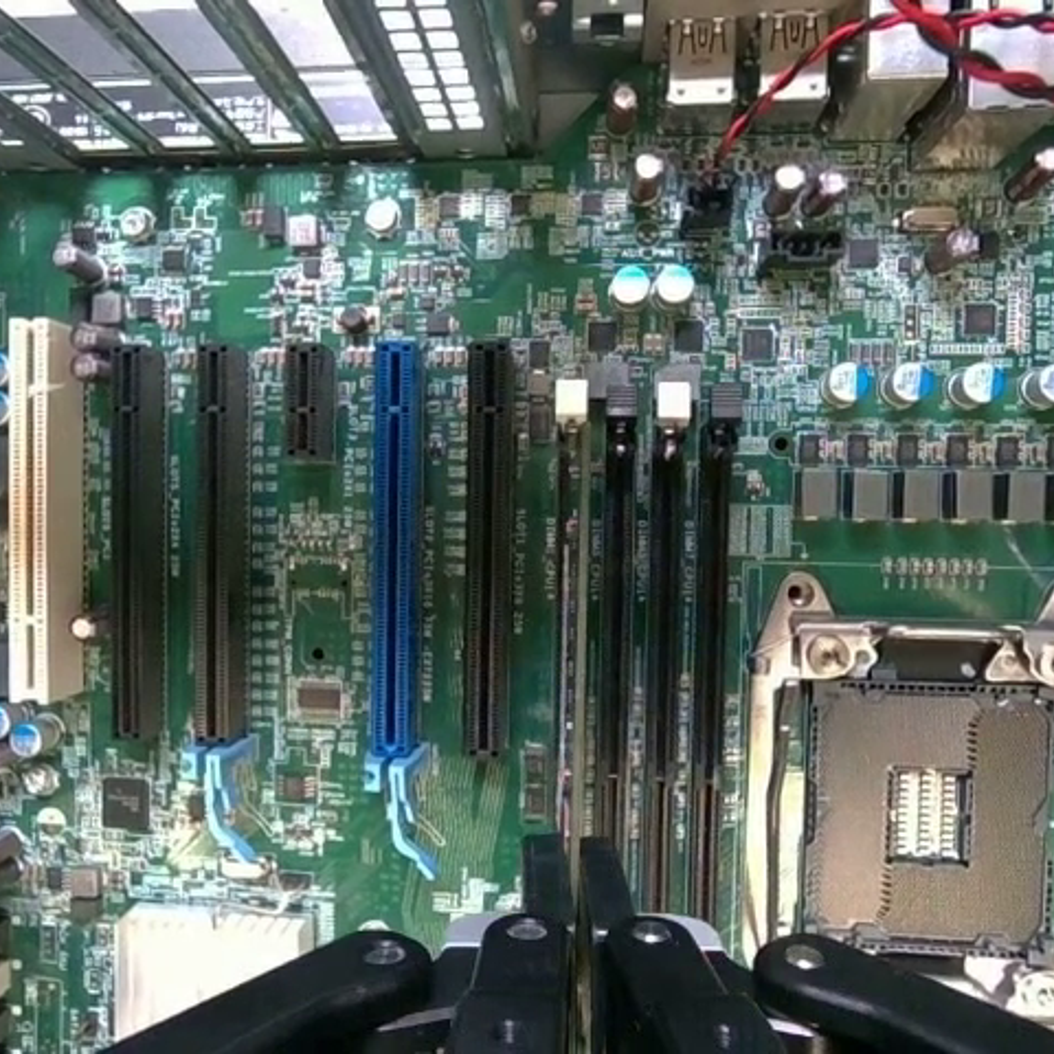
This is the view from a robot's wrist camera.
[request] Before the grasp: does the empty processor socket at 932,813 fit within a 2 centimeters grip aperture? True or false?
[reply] false
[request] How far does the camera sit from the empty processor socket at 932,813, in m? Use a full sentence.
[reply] Seen from the camera, the empty processor socket at 932,813 lies at a depth of 0.186 meters.
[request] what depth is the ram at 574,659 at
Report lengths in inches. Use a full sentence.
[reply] The distance between the lens and the ram at 574,659 is 7.5 inches.
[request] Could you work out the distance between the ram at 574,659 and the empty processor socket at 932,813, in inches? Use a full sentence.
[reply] The segment joining the ram at 574,659 and the empty processor socket at 932,813 has a length of 3.3 inches.
